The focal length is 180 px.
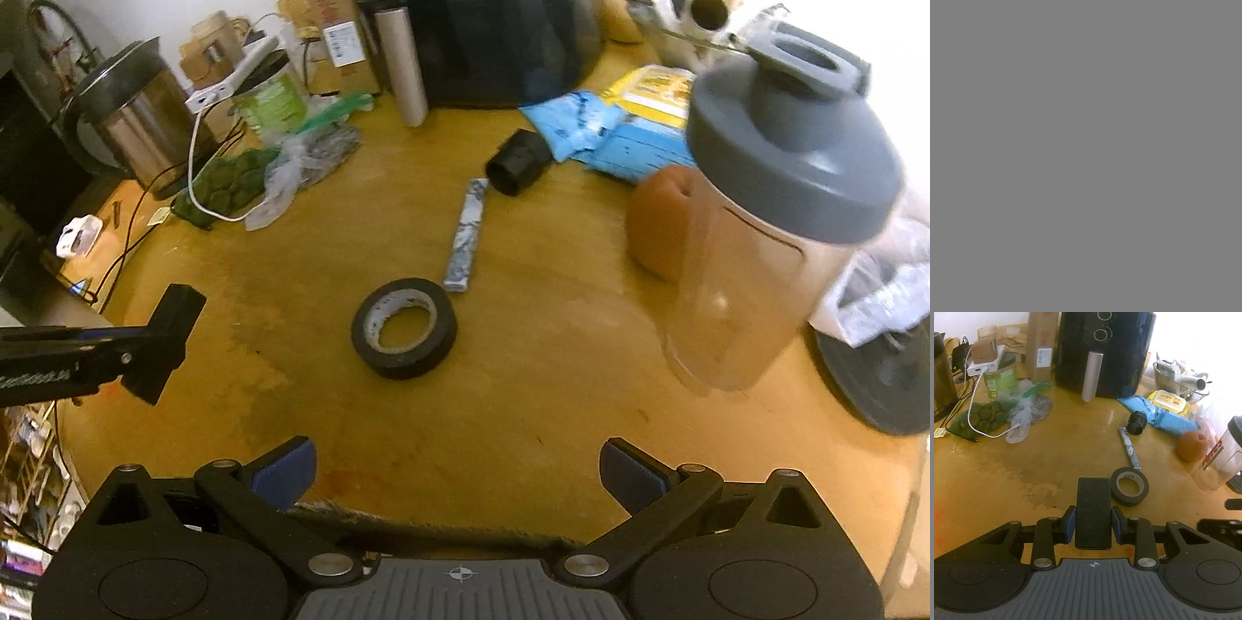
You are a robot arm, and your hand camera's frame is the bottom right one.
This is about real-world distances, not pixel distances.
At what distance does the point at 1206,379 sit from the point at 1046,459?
0.503 m

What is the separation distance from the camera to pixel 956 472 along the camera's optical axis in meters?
0.293

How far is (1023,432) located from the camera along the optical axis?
365 millimetres

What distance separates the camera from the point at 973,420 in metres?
0.322

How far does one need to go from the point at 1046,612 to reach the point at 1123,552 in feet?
0.798

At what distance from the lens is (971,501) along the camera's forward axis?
0.265m

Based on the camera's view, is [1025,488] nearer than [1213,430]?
Yes

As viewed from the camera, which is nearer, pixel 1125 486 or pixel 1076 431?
pixel 1125 486

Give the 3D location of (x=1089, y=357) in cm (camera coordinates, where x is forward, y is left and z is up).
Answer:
(34.2, 0.0, 24.3)

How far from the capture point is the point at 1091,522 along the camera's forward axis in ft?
0.439

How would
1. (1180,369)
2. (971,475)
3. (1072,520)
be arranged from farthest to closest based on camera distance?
(1180,369)
(971,475)
(1072,520)

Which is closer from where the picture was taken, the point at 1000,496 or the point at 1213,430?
the point at 1000,496

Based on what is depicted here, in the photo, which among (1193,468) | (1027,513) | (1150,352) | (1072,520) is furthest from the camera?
(1150,352)

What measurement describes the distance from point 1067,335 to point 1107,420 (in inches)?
9.93

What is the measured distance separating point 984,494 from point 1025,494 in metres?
0.080

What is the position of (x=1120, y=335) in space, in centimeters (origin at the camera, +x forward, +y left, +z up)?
(32.7, -7.1, 30.7)

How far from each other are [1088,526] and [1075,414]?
346 mm

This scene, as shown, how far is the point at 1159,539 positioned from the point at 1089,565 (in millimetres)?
53

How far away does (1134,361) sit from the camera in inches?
15.62

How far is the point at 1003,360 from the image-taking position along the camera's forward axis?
1.179 ft

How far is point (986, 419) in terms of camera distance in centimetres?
34.1

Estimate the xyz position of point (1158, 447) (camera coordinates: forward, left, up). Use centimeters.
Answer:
(39.7, -16.8, 4.5)

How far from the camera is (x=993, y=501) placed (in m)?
0.274
